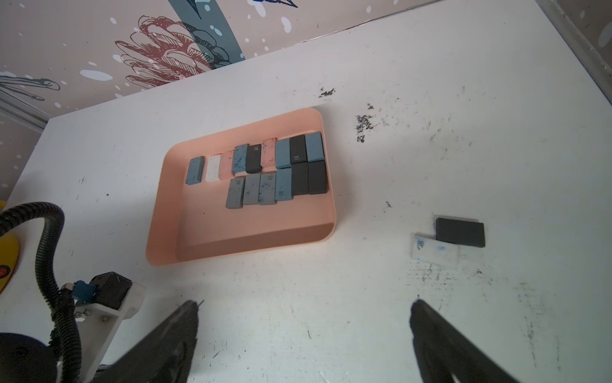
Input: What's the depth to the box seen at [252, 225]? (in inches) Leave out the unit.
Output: 12.5
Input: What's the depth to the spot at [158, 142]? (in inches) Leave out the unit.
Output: 17.4
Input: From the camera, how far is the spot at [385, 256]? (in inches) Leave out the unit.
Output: 10.2
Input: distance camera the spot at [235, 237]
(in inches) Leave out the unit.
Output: 12.5
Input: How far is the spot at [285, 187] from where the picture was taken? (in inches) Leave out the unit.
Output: 12.3
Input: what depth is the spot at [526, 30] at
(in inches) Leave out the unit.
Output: 12.5
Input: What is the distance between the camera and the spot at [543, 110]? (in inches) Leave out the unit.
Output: 10.7
